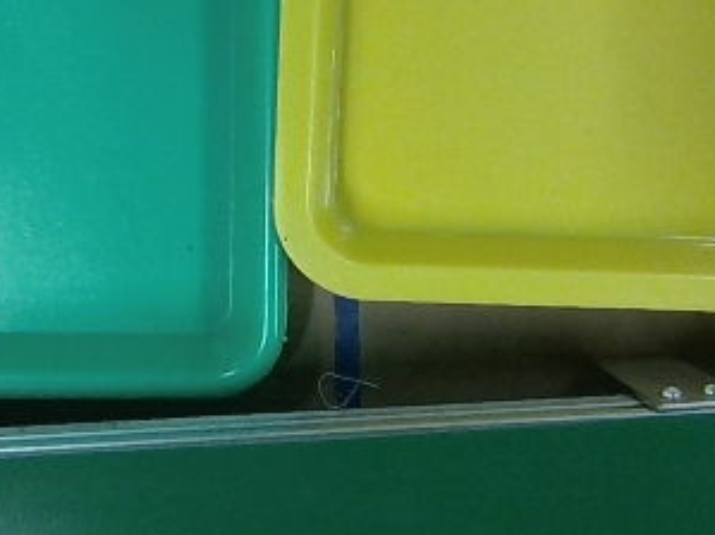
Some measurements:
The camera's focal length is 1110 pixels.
Let me know whether the spot at (582, 297) is farther from the camera than 80 centimetres. -> No
depth from camera for the spot at (405, 490)
Use a full sentence. -> The spot at (405, 490) lies at roughly 39.2 centimetres from the camera.
How far back from the lens is the spot at (170, 194)? Use a full sentence. -> From the viewpoint of this photo, the spot at (170, 194) is 43.5 centimetres away.
Report the point-to-point distance between the spot at (630, 316) and the spot at (529, 197). Use a full sentence. -> Taking depth into account, the spot at (630, 316) and the spot at (529, 197) are 6.5 centimetres apart.
What distance separates the spot at (522, 440) from the camera? Tell me briefly. -> The depth of the spot at (522, 440) is 39.3 centimetres.
depth of the spot at (529, 197)
Use a full sentence. -> The distance from the camera to the spot at (529, 197) is 45.0 centimetres.
I'm wondering how far the spot at (170, 194) is from the spot at (398, 10). Use a full sentence. -> In the real scene, the spot at (398, 10) and the spot at (170, 194) are separated by 11.4 centimetres, point to point.
